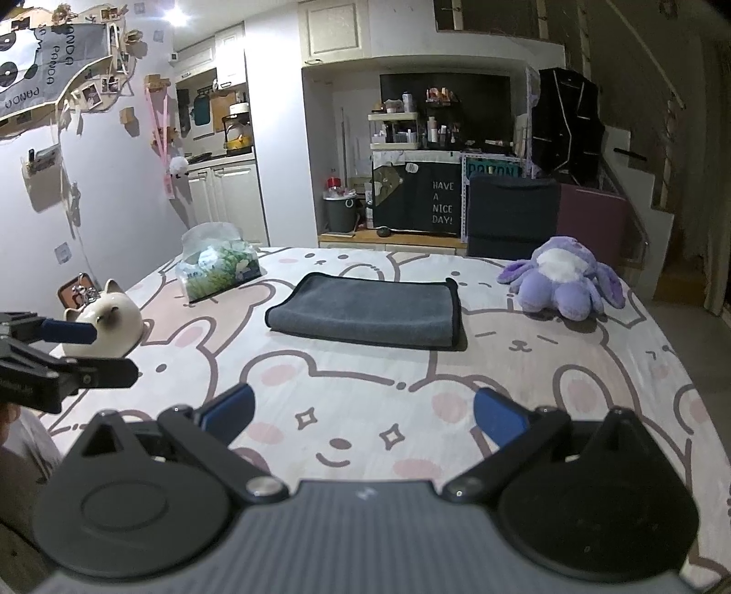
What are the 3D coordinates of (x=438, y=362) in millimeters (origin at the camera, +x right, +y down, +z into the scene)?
(100, 72, 459)

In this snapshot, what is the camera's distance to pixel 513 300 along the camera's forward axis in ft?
1.907

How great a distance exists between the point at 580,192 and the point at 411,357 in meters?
1.728

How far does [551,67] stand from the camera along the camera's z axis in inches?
55.36

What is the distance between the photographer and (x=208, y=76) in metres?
2.187

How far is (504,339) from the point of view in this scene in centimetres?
48.9

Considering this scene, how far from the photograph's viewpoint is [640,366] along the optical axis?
394 millimetres

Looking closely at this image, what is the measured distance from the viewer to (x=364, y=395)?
41.4cm

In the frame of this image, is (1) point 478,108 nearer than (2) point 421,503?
No

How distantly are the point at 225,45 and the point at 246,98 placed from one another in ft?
1.774

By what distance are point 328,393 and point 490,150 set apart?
227.8cm

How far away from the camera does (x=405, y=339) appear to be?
0.489 m

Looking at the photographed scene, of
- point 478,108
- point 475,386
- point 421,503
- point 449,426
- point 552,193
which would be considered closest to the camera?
point 421,503

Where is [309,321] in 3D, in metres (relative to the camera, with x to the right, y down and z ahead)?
(-0.088, 0.018, 0.521)

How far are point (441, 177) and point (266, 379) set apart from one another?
79.48 inches

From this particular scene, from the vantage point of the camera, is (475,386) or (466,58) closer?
(475,386)

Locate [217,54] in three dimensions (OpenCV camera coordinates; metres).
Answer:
(-1.147, -1.974, 1.881)

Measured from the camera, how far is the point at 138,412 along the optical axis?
384 millimetres

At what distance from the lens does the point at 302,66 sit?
1.804 m

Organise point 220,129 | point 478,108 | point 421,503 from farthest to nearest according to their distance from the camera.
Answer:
1. point 220,129
2. point 478,108
3. point 421,503

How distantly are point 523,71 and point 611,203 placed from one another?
1.008 m

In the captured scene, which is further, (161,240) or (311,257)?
(161,240)

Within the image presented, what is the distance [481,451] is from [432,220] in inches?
83.62
